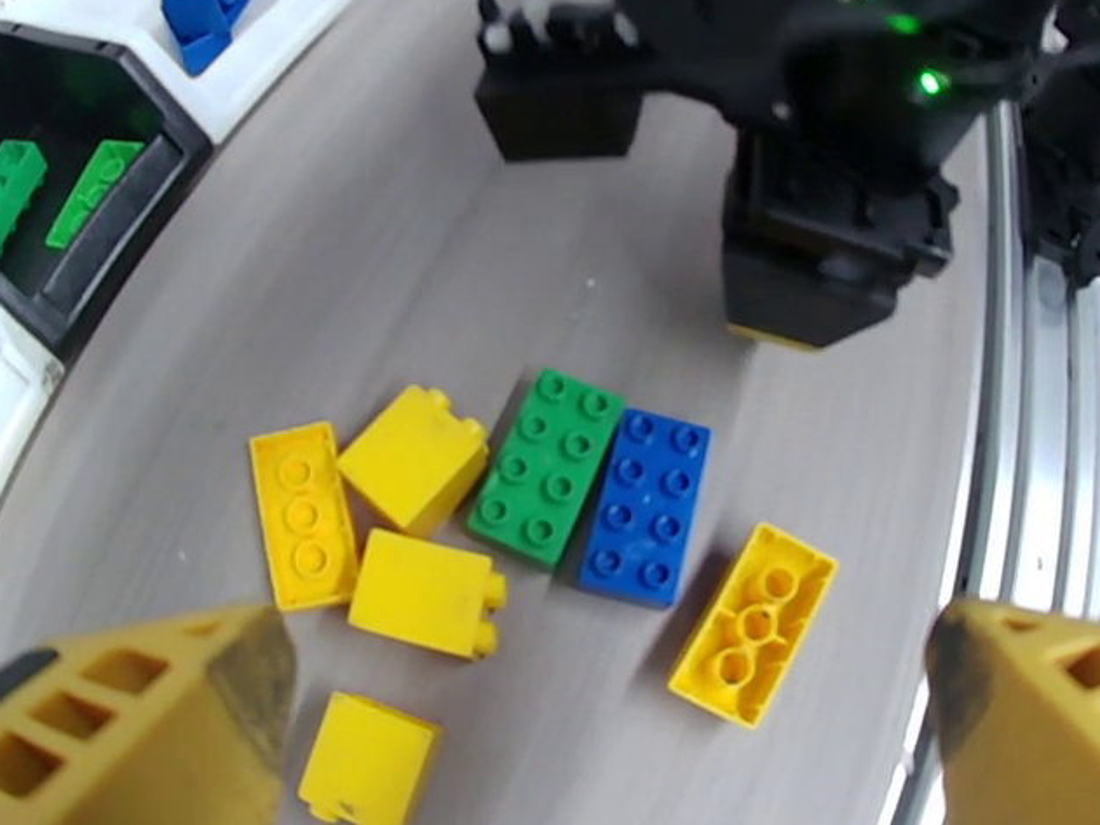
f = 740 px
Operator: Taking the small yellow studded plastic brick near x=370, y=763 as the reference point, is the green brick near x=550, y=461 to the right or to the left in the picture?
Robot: right
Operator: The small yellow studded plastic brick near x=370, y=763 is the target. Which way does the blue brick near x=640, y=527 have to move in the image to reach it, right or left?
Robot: left
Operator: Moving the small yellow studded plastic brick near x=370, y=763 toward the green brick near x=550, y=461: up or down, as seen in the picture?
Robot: up
